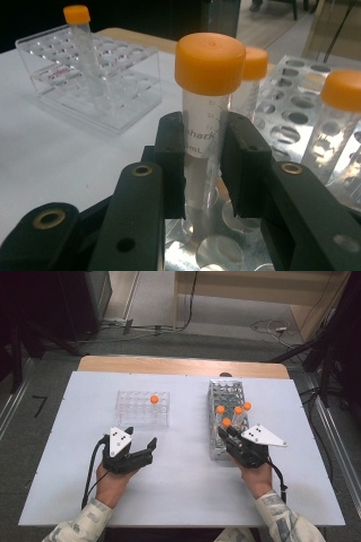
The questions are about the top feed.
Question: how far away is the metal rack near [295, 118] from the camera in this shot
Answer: 0.172 m

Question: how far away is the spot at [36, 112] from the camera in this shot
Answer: 0.309 m

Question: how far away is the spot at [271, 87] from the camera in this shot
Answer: 0.207 m

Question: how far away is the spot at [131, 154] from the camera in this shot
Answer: 0.253 m

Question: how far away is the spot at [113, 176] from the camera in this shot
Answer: 0.230 m

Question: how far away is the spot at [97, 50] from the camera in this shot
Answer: 0.282 m

